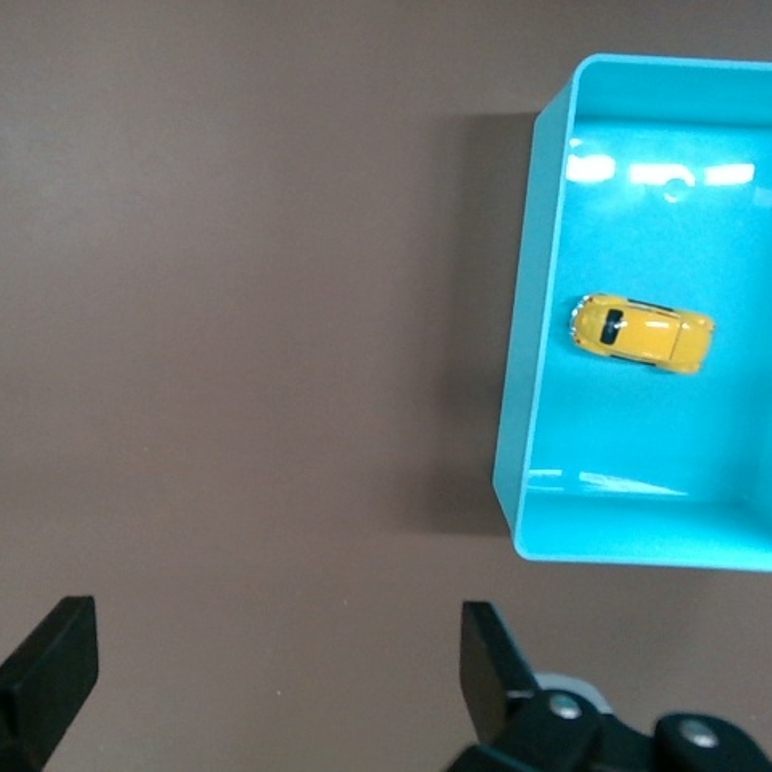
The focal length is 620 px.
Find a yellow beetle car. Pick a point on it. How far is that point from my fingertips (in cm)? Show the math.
Where the fingertips would meet: pixel (284, 615), depth ≈ 16.4 cm
Yellow beetle car: pixel (669, 338), depth ≈ 45.6 cm
Forward = object depth - fingertip depth = 45.6 - 16.4 = 29.2 cm
Right of the fingertips ≈ 26.5 cm
Down from the fingertips ≈ -9.7 cm
Straight-line distance = √(forward² + right² + down²) = √(29.2² + 26.5² + (-9.7)²) = 40.6 cm
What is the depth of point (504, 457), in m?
0.476
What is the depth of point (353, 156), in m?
0.467
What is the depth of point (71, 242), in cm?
48.2
